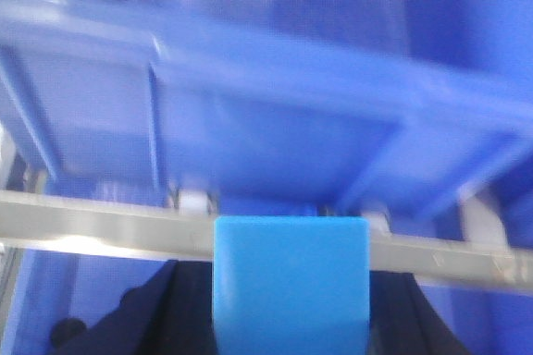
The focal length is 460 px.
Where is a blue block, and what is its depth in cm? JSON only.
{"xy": [292, 279], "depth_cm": 9.6}
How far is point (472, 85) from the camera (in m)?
0.244
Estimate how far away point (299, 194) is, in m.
0.347
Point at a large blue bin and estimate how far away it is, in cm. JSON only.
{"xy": [280, 106], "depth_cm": 22.3}
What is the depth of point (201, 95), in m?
0.220
